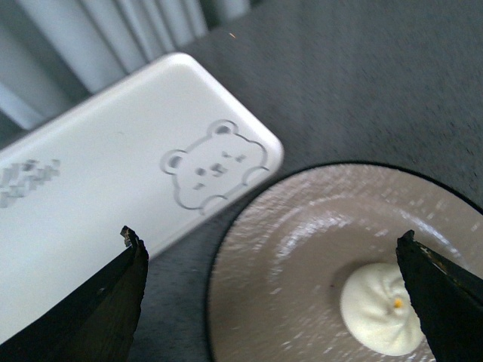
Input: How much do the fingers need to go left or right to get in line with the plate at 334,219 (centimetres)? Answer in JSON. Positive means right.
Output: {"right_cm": 6.9}
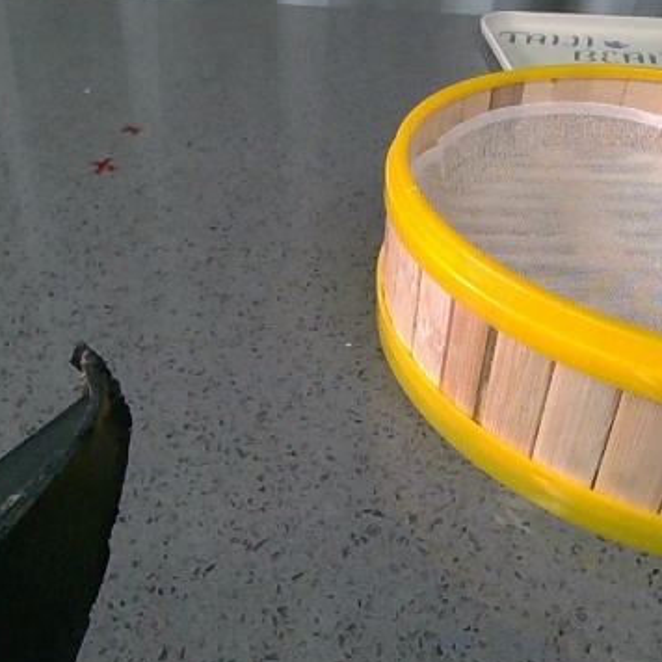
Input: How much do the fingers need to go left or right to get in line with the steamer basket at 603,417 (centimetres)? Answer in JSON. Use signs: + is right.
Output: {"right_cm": 5.1}
